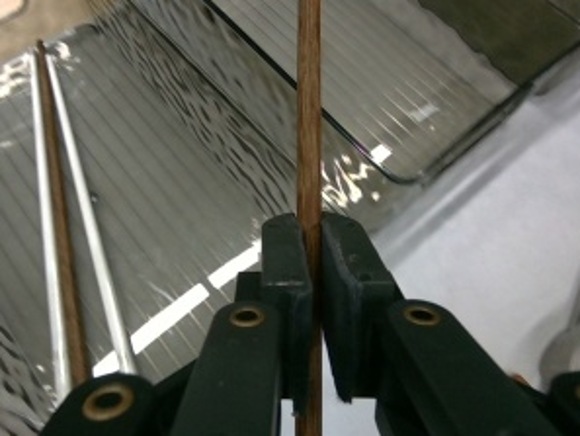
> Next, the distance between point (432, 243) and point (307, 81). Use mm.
I get 194mm.
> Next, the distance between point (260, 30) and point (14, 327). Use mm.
I get 254mm.
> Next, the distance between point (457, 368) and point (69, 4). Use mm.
I get 331mm.
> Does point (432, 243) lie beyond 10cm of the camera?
Yes
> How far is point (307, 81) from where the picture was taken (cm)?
Somewhere near 9.0cm.
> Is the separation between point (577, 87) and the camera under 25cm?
No
